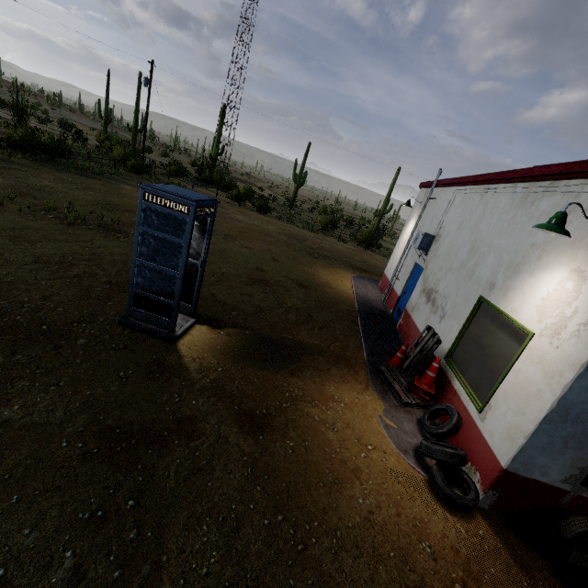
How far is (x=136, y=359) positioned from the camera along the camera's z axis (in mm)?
4992

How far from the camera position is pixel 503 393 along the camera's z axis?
456 centimetres

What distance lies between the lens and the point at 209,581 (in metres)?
2.69

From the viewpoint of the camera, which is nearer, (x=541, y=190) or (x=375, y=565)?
(x=375, y=565)

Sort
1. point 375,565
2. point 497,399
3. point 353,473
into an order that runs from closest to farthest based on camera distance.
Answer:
point 375,565 < point 353,473 < point 497,399

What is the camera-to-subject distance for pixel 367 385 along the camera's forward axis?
6.40m

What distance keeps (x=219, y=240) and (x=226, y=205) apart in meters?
13.9

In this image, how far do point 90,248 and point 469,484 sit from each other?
10.4 metres

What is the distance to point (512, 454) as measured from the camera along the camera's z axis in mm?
4047

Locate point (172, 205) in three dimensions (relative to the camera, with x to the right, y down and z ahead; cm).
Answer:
(-202, -147, 489)

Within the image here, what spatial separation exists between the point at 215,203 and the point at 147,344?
9.55 feet

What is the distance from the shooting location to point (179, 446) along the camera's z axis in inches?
150

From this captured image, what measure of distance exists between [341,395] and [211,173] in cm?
3799

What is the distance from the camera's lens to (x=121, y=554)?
2.68 m

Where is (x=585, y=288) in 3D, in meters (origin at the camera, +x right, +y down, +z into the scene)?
(3.77, -0.07, 3.79)

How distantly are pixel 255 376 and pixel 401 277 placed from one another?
7970 mm

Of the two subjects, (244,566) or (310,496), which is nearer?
(244,566)

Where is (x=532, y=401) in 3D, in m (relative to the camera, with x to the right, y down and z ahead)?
(3.25, 1.47, 4.01)

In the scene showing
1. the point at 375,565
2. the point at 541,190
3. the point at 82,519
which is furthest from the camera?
the point at 541,190

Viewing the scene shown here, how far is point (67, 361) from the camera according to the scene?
4.50 metres

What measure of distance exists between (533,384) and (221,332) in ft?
18.2

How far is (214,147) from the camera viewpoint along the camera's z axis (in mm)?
36625

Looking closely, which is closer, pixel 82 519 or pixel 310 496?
pixel 82 519
